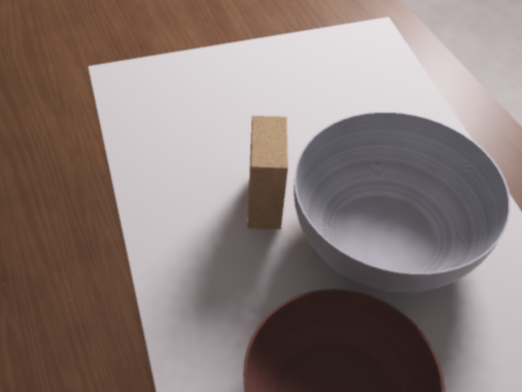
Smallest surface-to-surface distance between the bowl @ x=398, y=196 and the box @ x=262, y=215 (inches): 0.2 in
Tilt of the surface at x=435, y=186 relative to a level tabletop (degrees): 43°
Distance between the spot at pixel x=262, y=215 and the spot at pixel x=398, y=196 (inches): 4.5 in
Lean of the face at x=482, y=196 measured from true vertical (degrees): 22°
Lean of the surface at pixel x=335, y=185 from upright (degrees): 49°
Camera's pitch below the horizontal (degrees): 50°
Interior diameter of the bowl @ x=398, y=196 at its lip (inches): 5.7 in
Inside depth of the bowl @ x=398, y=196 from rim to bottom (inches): 2.3 in
